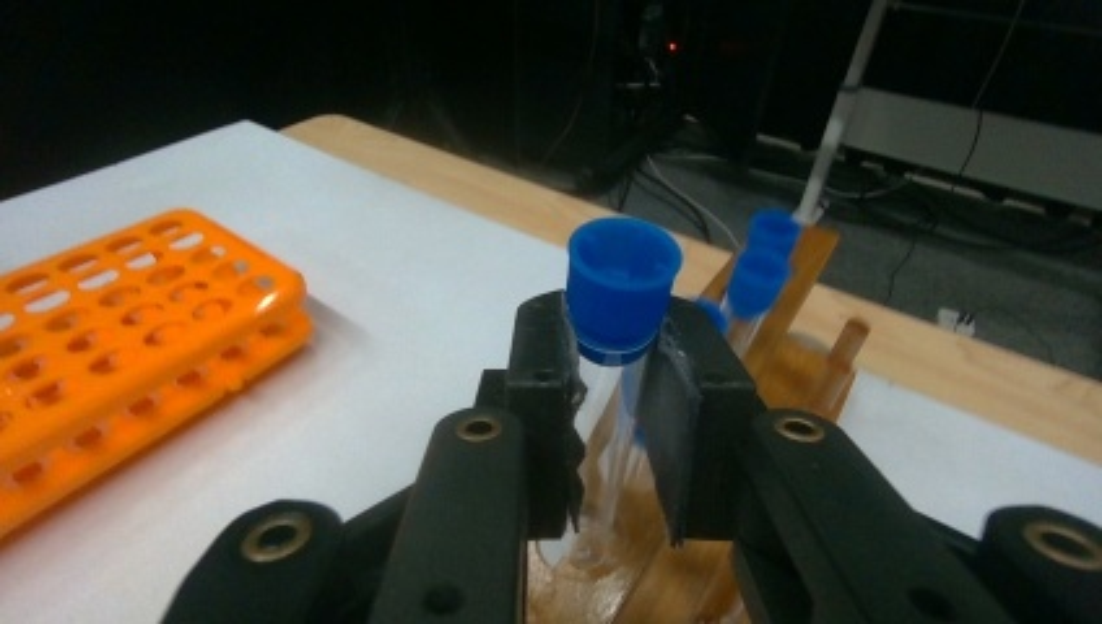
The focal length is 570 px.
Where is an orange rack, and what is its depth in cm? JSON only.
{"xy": [152, 318], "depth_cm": 26.8}
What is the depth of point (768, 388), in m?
0.281
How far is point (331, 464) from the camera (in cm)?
26.0
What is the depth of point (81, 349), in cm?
25.4
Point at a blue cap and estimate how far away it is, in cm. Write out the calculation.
Pixel: (625, 253)
Edges: (623, 219), (623, 362)
Span in the image = 362 − 219 = 143 px
Actual span ≈ 1.9 cm
Depth = focal length × actual span / span in the image = 570 × 1.9 / 143 = 7.6 cm
